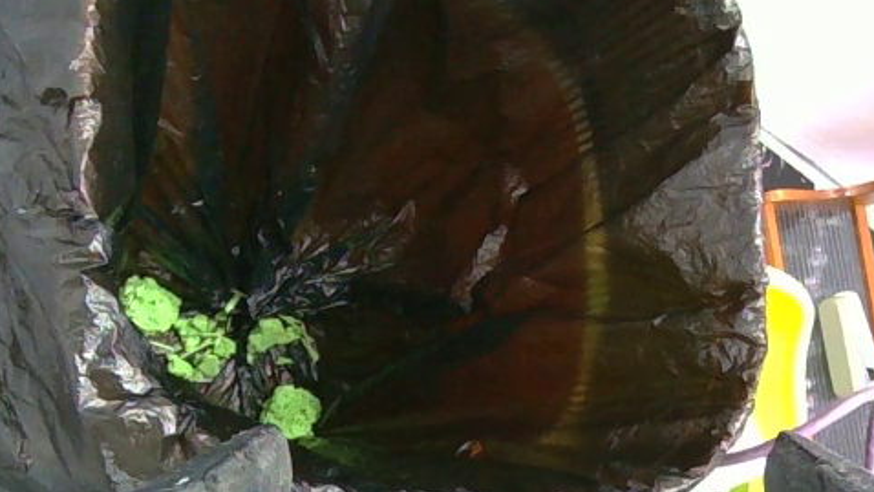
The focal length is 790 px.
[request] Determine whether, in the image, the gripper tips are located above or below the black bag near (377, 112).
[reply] Below.
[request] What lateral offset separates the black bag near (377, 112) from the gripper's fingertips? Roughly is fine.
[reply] Left: 84 millimeters.
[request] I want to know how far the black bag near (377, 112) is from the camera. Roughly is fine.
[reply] 425 millimeters.
